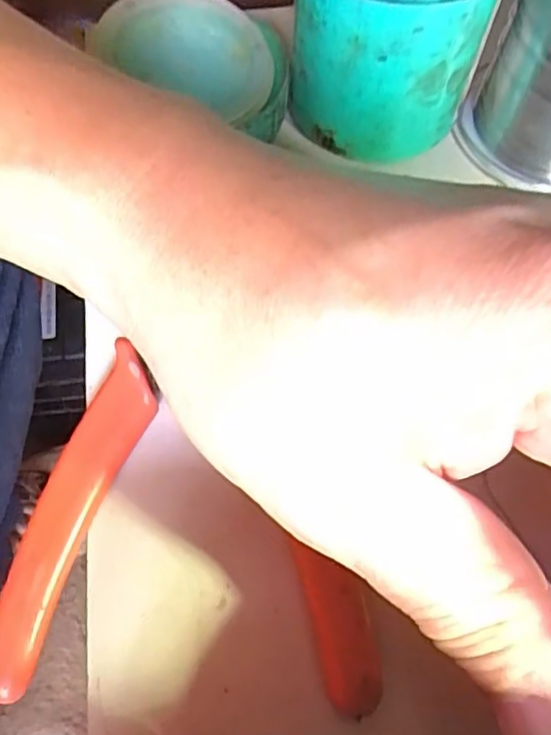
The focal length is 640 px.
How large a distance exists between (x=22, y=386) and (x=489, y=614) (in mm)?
315

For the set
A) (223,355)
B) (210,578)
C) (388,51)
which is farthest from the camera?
(388,51)

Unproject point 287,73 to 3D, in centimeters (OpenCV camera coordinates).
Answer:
(0.3, -9.5, 20.8)

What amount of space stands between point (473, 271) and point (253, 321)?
0.033m

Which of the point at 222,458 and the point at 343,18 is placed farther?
the point at 343,18

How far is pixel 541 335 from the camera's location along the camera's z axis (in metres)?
0.085

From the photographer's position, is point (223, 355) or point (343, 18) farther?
point (343, 18)

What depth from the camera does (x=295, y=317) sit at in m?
0.096

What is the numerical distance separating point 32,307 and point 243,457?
24.9 cm

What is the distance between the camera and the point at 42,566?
0.143m

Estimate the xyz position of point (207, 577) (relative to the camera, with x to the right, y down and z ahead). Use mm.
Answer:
(-16, 50, 151)

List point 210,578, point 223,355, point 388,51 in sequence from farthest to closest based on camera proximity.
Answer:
point 388,51, point 210,578, point 223,355

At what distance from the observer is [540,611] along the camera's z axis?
4.20 inches

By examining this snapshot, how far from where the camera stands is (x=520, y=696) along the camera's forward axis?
0.353 ft

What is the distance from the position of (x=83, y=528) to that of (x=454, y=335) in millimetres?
104

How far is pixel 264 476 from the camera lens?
4.33 inches

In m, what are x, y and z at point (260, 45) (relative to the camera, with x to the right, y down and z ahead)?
(-0.005, -0.105, 0.210)

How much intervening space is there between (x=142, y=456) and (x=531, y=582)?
3.88 inches

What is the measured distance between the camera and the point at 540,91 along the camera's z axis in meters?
0.192

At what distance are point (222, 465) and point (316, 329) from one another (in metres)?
0.034

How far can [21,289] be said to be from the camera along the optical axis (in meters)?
0.302

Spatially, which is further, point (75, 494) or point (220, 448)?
point (75, 494)

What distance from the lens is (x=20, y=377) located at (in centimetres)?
35.7
